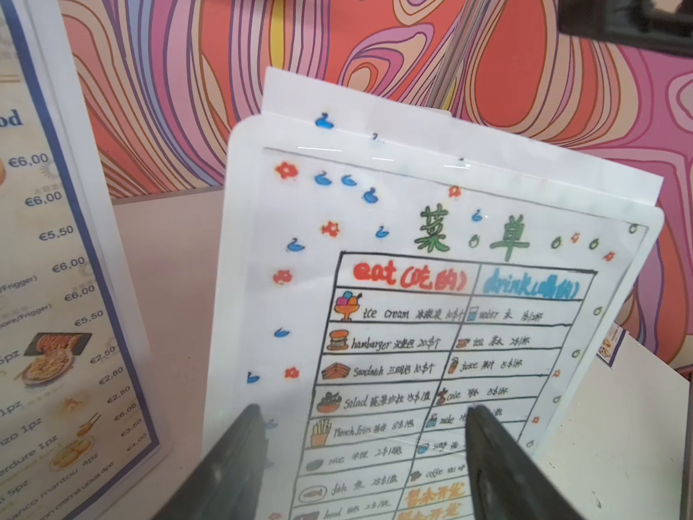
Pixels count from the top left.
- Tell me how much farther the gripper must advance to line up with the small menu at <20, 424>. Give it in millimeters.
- 51 millimeters
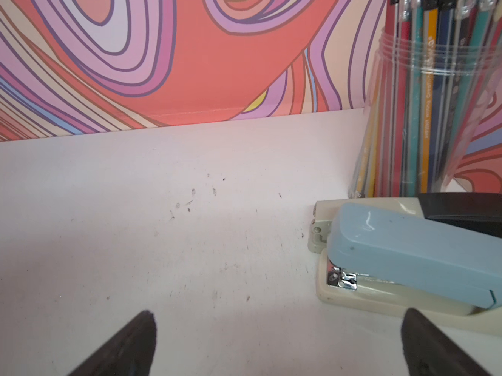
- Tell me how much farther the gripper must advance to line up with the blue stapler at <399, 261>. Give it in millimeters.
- 56 millimeters
